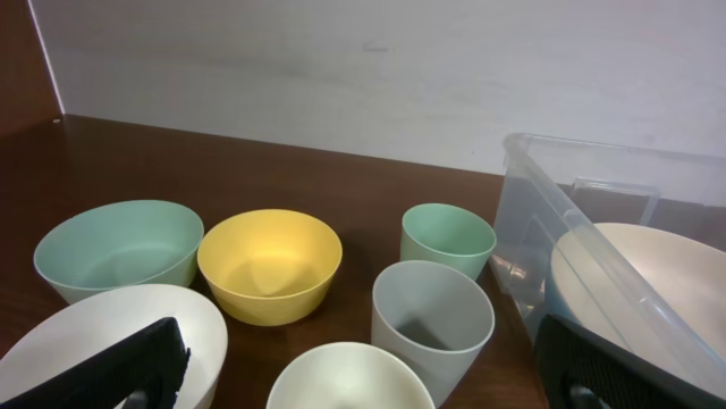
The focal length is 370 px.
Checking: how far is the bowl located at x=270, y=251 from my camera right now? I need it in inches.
14.5 inches
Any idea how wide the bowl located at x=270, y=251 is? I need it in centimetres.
11.5 centimetres
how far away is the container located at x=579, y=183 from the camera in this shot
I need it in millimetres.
389 millimetres
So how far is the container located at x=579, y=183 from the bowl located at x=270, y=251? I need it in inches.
13.0 inches
